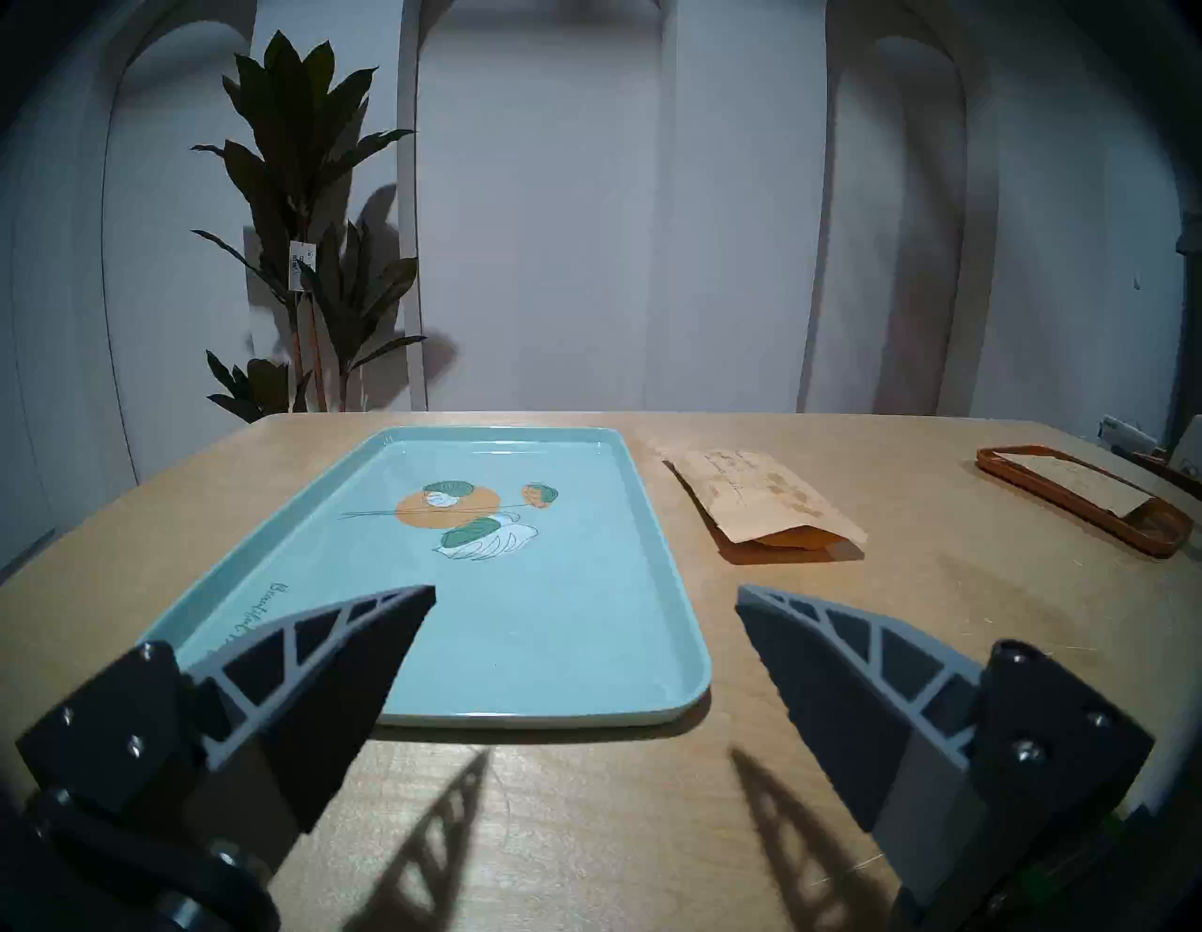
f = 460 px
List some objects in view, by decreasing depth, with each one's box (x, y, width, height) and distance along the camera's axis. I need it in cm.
1. green potted plant: [193, 32, 219, 379]; 89.5 cm
2. brown paper bag: [666, 450, 201, 100]; 29.8 cm
3. light blue tray: [145, 427, 566, 300]; 22.2 cm

